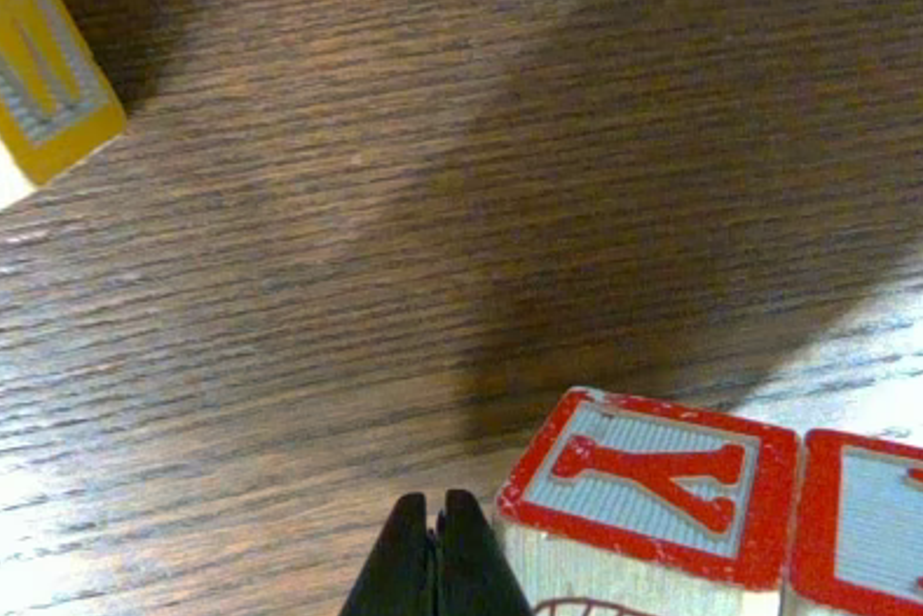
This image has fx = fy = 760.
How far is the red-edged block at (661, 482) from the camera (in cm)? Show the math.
Physical size ≈ 2.9 cm
Edges: (527, 449), (788, 514)
Apparent size = √((788 − 527)² + (514 − 449)²) = 269 px
Distance = focal length × physical size ÷ apparent size = 760 × 2.9 ÷ 269 = 8.2 cm
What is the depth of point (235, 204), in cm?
9.3
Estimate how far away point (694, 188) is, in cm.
10.0
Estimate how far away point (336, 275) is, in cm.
9.8
